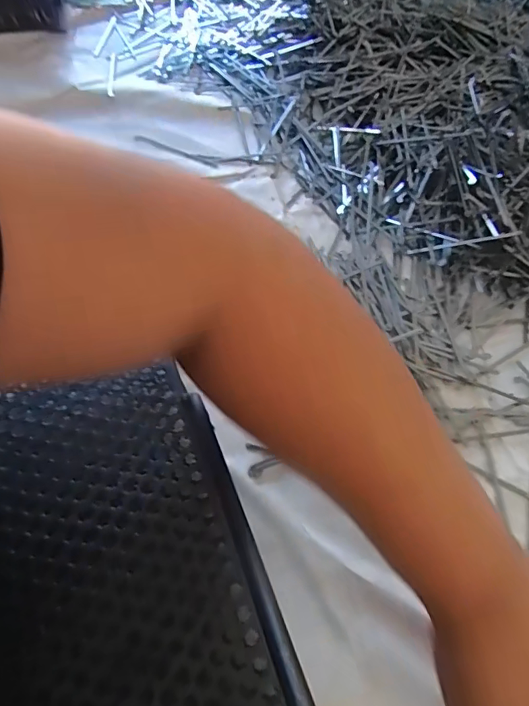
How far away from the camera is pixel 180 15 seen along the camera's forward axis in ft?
2.116

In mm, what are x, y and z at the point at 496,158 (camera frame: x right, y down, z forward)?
(242, -205, 467)

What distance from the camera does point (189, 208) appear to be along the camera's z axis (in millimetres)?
200

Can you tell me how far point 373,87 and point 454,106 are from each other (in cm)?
9.6

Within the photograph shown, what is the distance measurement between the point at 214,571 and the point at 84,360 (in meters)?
0.135

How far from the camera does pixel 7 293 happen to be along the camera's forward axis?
17.3 centimetres

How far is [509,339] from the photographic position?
0.429 m

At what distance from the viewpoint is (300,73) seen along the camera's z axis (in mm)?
586

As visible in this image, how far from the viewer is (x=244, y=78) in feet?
1.959

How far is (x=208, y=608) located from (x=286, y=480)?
13.0cm

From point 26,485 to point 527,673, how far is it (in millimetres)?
283

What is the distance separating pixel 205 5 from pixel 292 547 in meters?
0.731

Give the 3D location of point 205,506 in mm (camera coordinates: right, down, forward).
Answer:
(-32, 83, 278)

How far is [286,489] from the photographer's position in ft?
1.231

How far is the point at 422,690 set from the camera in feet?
1.054

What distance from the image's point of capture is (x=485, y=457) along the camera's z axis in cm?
38.3

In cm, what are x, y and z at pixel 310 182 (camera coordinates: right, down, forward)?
(5.3, -19.7, 52.0)

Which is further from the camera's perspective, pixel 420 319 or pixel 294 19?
pixel 294 19

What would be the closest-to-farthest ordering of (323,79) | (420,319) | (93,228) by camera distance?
(93,228)
(420,319)
(323,79)

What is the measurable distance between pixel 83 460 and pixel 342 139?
45.2cm

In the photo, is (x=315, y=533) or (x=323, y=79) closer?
(x=315, y=533)

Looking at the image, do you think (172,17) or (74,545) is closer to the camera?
(74,545)

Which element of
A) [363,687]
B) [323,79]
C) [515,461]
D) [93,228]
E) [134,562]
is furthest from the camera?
[323,79]
